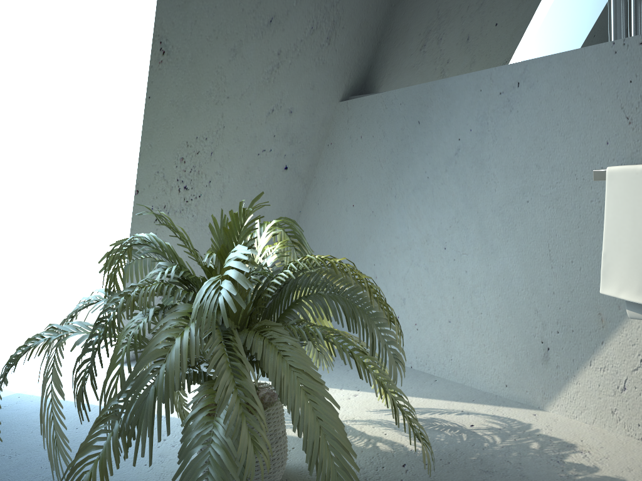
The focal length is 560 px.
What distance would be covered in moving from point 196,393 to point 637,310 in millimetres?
1769

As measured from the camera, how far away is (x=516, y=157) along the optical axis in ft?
6.32

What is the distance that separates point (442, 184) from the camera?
2201mm

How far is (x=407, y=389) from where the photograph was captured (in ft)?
7.51

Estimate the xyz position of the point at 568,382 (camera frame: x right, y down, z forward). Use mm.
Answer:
(849, 490, 1909)

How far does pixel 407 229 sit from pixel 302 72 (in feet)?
2.65

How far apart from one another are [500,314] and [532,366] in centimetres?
21

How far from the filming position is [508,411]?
6.62 feet

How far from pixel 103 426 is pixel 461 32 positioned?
6.06 feet

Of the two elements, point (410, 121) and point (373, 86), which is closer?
point (410, 121)

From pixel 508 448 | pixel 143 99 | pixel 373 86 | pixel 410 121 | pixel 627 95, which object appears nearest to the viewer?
pixel 627 95

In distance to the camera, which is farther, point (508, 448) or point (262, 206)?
point (508, 448)

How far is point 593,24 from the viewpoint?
1.77 metres

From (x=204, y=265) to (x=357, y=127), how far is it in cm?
118

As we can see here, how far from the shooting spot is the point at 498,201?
6.60ft

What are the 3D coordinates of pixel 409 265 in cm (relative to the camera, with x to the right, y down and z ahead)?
(39, 11, 242)

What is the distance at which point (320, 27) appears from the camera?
89.3 inches

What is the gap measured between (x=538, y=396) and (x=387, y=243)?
884 mm

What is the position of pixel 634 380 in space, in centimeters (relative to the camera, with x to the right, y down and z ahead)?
(97, 44, 173)

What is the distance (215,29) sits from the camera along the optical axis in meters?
2.02

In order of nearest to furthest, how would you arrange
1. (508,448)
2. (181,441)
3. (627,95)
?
(181,441), (627,95), (508,448)

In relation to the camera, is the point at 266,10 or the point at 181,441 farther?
the point at 266,10

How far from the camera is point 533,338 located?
199 cm
